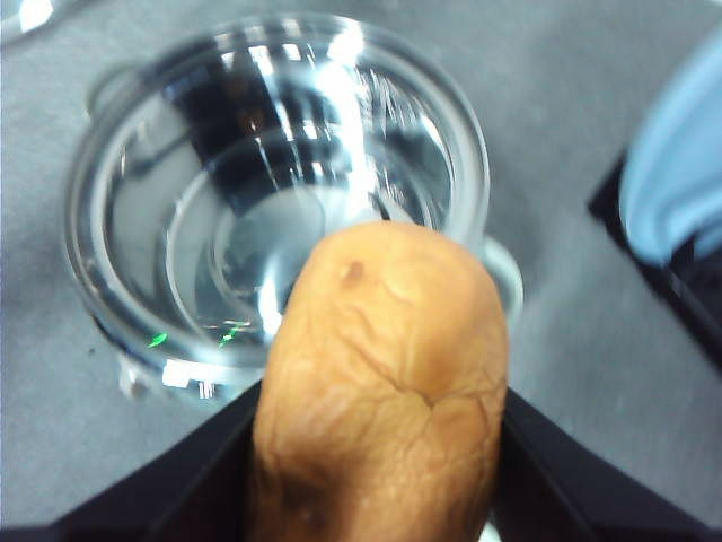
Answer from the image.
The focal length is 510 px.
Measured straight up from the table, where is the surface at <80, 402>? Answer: 0.0 cm
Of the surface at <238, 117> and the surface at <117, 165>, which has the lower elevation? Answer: The surface at <238, 117>
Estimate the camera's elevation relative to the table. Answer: 37.6 cm
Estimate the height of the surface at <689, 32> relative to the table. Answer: 0.0 cm
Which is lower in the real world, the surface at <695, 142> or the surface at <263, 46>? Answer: The surface at <695, 142>
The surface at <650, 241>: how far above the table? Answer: 3.8 cm
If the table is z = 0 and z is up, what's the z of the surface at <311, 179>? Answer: 3.1 cm
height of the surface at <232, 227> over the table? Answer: 3.0 cm
